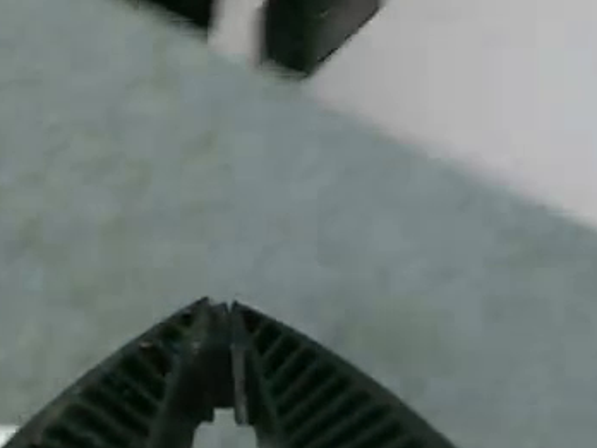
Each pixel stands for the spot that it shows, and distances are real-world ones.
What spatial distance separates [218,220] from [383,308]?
0.094m

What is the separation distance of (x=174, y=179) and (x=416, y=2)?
0.622m

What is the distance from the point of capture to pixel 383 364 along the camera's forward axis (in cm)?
37.0

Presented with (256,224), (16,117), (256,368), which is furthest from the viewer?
(256,224)

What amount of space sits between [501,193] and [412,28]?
0.470 meters

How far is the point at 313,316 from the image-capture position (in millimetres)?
361

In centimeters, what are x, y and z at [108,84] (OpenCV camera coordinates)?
(-8.6, -6.3, 34.9)

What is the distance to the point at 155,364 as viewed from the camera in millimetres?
116

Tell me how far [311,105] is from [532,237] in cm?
15.5

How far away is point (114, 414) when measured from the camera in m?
0.103

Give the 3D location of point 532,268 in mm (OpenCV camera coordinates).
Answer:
(133, 25, 447)

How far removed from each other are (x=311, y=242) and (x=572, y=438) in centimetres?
17.5

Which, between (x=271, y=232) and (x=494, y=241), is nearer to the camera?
(x=271, y=232)

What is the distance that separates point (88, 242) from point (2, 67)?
84mm

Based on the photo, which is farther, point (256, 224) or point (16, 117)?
point (256, 224)

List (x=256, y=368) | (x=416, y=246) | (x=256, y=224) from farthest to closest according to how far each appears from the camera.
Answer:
(x=416, y=246)
(x=256, y=224)
(x=256, y=368)

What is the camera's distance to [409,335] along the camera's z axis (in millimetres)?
385

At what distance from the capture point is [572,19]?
67.1 cm

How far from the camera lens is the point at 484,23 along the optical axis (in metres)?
0.774

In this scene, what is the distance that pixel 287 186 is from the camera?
38.2cm

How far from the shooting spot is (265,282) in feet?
1.162

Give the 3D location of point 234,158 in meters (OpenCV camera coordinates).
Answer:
(-0.031, -0.031, 0.371)
